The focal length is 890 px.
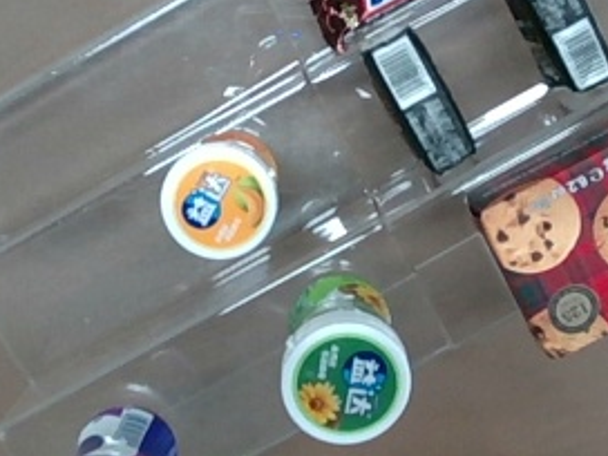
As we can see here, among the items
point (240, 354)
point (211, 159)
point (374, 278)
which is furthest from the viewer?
point (240, 354)

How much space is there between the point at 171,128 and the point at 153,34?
2.36 inches

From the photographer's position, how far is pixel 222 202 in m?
0.40

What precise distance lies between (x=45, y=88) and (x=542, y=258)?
33.3cm

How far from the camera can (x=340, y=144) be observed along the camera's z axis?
0.58 metres

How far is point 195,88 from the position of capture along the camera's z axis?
56.6cm

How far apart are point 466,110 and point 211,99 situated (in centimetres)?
16.4

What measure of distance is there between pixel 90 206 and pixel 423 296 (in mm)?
221

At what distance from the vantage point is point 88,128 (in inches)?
22.61

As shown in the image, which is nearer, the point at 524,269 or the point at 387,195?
the point at 524,269

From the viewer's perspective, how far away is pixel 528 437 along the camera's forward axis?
61.4 cm

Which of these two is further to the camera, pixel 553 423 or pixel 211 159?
pixel 553 423

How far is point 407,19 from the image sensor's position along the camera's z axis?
1.542 ft

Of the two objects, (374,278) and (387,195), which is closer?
(374,278)

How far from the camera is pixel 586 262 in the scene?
40.8 cm

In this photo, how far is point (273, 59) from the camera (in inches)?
22.09

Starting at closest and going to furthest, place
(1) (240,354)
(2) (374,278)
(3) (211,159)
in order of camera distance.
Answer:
(3) (211,159)
(2) (374,278)
(1) (240,354)

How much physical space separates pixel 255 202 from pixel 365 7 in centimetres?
13.5

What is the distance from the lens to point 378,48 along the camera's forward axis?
0.43 metres

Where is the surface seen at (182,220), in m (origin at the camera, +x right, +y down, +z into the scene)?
(-0.054, -0.004, 0.401)

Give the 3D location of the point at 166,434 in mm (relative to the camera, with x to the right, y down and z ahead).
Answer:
(-70, 106, 462)

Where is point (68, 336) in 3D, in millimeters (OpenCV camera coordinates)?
(-155, 71, 597)

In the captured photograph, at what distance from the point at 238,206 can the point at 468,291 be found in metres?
0.22
